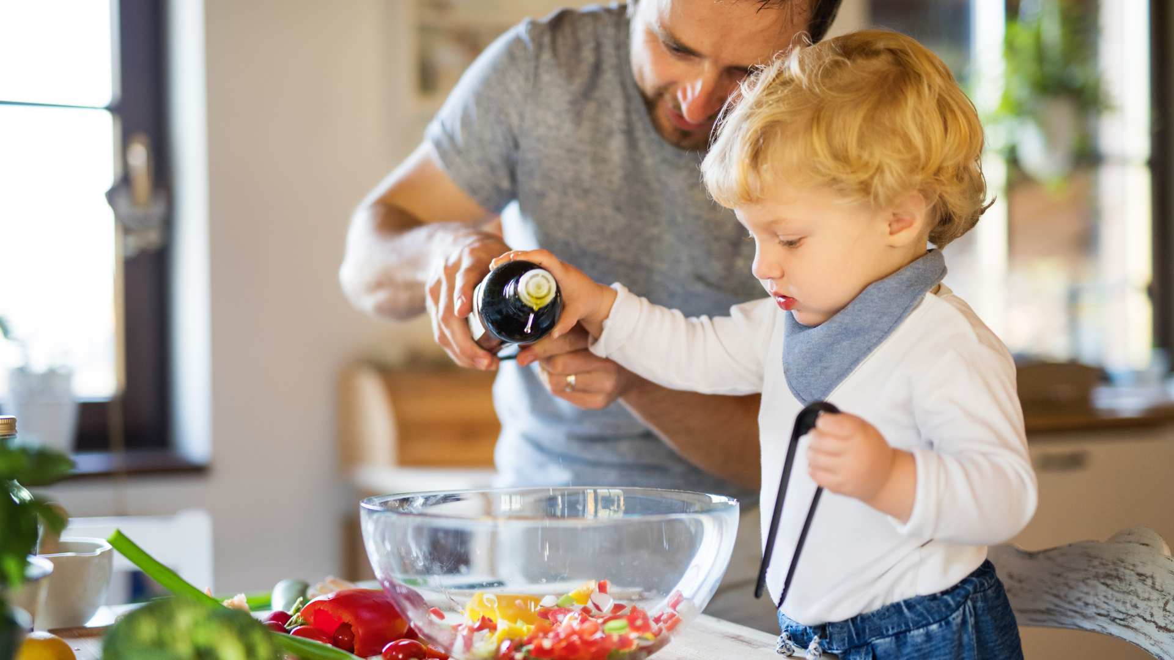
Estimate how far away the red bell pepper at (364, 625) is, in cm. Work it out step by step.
Edges: (304, 621), (407, 621)
True span ≈ 7.9 cm
Span in the image = 407 - 304 = 103 px
Focal length ≈ 1100 px
Distance = focal length * true span / span in the image = 1100 * 7.9 / 103 = 84.4 cm
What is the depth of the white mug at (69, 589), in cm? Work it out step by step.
Edges: (73, 537), (73, 627)
True span ≈ 7.6 cm
Span in the image = 627 - 537 = 90 px
Distance = focal length * true span / span in the image = 1100 * 7.6 / 90 = 92.9 cm
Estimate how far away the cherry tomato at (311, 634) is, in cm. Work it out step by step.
Edges: (292, 630), (332, 640)
True span ≈ 3.1 cm
Span in the image = sqrt((332 - 292)^2 + (640 - 630)^2) = 41 px
Distance = focal length * true span / span in the image = 1100 * 3.1 / 41 = 83.2 cm
